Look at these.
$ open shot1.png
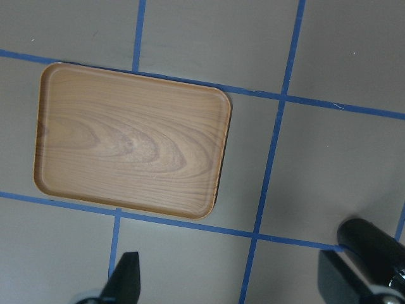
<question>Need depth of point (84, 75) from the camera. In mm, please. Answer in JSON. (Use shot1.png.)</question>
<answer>{"result_mm": 479}</answer>
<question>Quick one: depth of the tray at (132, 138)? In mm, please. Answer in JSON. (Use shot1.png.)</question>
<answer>{"result_mm": 494}</answer>
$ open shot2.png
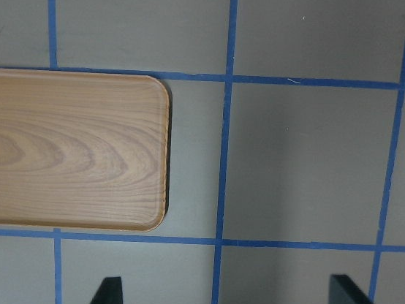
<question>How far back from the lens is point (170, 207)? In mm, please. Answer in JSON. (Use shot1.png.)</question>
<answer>{"result_mm": 510}</answer>
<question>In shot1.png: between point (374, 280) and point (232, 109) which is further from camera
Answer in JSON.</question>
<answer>{"result": "point (232, 109)"}</answer>
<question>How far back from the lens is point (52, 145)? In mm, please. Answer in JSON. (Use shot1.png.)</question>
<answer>{"result_mm": 499}</answer>
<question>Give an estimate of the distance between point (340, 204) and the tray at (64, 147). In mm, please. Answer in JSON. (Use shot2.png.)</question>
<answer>{"result_mm": 413}</answer>
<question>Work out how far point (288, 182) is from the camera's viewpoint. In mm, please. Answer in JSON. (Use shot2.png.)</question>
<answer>{"result_mm": 499}</answer>
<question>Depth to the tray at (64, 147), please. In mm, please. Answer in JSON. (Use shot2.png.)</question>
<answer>{"result_mm": 486}</answer>
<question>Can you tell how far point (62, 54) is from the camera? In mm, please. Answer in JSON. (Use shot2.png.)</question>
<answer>{"result_mm": 471}</answer>
